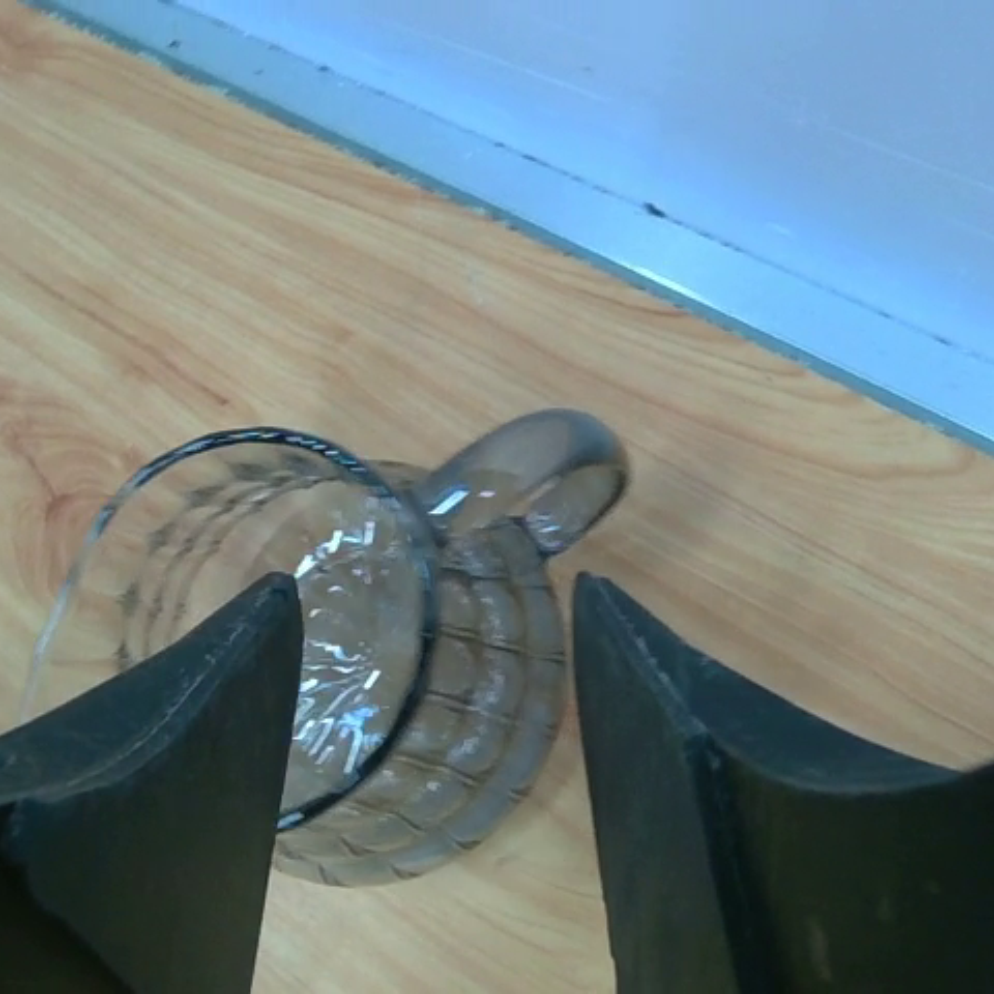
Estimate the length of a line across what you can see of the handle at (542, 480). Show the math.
True size: about 3.7 cm
Opposite edges: (470, 529), (613, 433)
Size in the image = sqrt((613 - 470)^2 + (529 - 433)^2) = 172 px
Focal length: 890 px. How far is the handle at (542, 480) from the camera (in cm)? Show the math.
Depth = focal length * true size / size in the image = 890 * 3.7 / 172 = 19.1 cm
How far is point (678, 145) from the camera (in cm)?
25.2
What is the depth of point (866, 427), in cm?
24.2
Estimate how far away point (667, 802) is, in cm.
8.2
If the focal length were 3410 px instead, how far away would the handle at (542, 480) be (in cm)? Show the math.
Depth = focal length * true size / size in the image = 3410 * 3.7 / 172 = 73.4 cm
